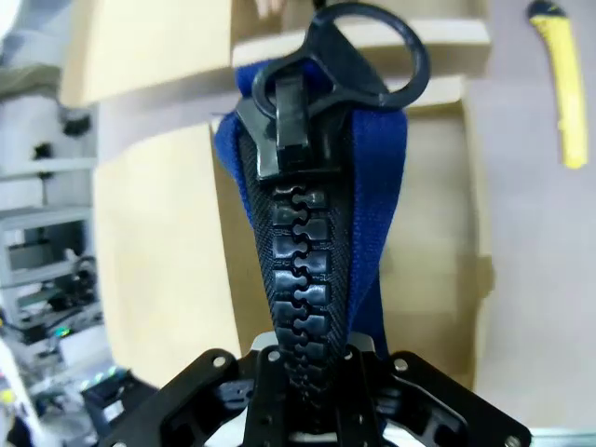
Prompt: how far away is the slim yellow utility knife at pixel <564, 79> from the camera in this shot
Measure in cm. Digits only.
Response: 19.1

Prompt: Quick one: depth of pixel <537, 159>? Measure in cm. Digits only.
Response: 22.2

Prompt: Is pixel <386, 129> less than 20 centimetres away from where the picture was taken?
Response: Yes.

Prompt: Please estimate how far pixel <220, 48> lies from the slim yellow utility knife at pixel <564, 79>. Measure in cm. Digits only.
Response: 27.7

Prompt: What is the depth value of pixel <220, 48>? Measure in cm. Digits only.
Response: 23.0

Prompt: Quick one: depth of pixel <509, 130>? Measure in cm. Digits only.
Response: 22.9

